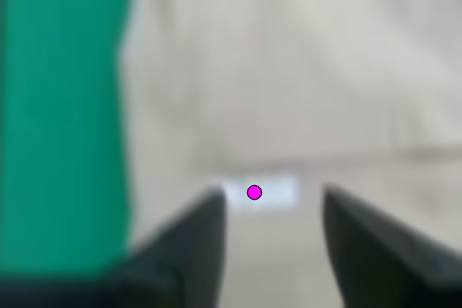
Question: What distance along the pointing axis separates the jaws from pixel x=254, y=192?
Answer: Around 166 mm

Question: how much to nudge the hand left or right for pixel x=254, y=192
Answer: 2 mm to the left

